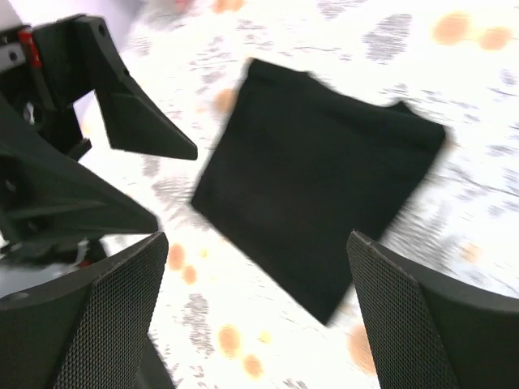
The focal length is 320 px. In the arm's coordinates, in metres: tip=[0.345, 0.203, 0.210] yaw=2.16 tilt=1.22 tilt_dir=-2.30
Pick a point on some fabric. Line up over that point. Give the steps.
Fabric: pixel (228, 330)
Going straight down, the gripper lands at: (374, 262)
Error right in the picture ≈ -0.182 m
Error up in the picture ≈ -0.073 m
Picture right, in the arm's axes = (cos(yaw), sin(yaw)) = (cos(2.16), sin(2.16)) = (-0.556, 0.831)
Picture up, in the arm's axes = (-sin(yaw), cos(yaw)) = (-0.831, -0.556)
Move = error right * picture right + error up * picture up = -0.182 * (-0.556, 0.831) + (-0.073) * (-0.831, -0.556) = (0.162, -0.111) m
Target = tip + move = (0.345, 0.203) + (0.162, -0.111) = (0.507, 0.092) m
Length of the move = sqrt(0.162^2 + (-0.111)^2) = 0.196 m
Already lined up (within 0.02 m)? 0.196 >= 0.02, so no
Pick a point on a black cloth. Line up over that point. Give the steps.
Black cloth: pixel (312, 164)
Going straight down, the gripper lands at: (374, 262)
Error right in the picture ≈ -0.057 m
Error up in the picture ≈ 0.111 m
Picture right, in the arm's axes = (cos(yaw), sin(yaw)) = (cos(2.16), sin(2.16)) = (-0.556, 0.831)
Picture up, in the arm's axes = (-sin(yaw), cos(yaw)) = (-0.831, -0.556)
Move = error right * picture right + error up * picture up = -0.057 * (-0.556, 0.831) + 0.111 * (-0.831, -0.556) = (-0.061, -0.109) m
Target = tip + move = (0.345, 0.203) + (-0.061, -0.109) = (0.284, 0.094) m
Length of the move = sqrt((-0.061)^2 + (-0.109)^2) = 0.125 m
Already lined up (within 0.02 m)? 0.125 >= 0.02, so no
